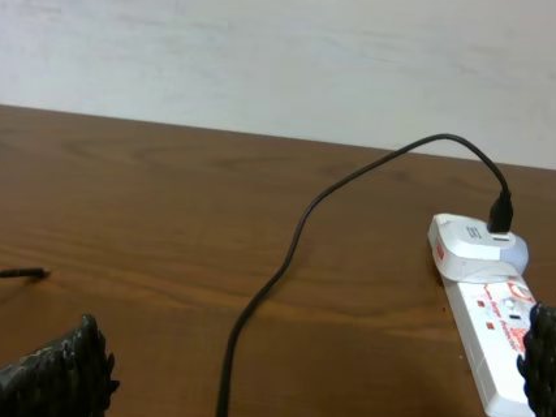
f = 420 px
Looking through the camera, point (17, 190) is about 46.4 cm away.
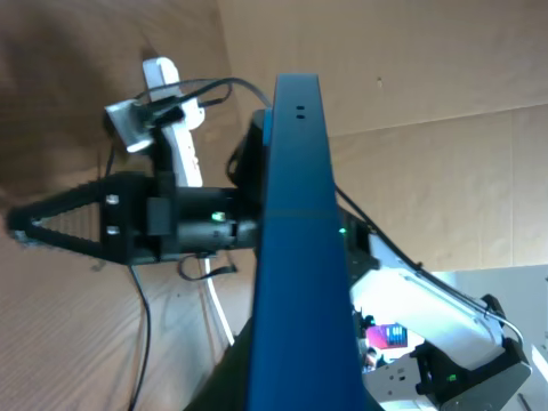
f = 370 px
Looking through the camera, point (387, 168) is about 94.2 cm away.
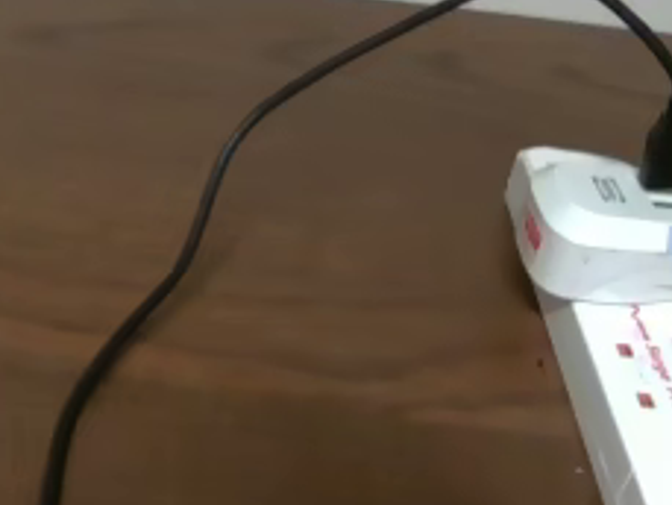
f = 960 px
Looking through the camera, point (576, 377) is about 35.0 cm away.
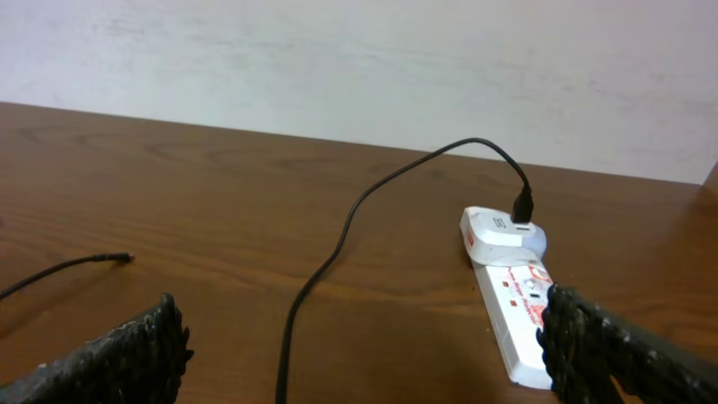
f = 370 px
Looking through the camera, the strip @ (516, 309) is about 30.2 cm away.
